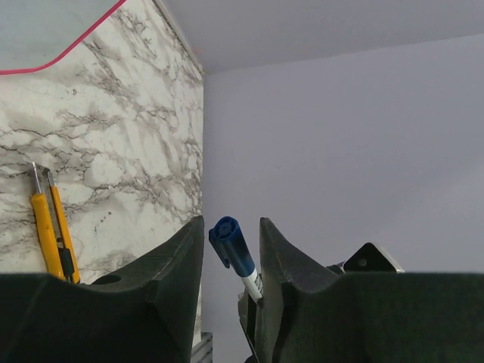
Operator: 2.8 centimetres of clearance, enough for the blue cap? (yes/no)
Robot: Yes.
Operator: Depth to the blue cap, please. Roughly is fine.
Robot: Approximately 13 centimetres.
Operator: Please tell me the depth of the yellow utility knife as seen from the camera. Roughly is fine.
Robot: Approximately 30 centimetres.
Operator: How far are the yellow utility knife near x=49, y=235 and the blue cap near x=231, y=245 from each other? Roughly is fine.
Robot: Approximately 26 centimetres.
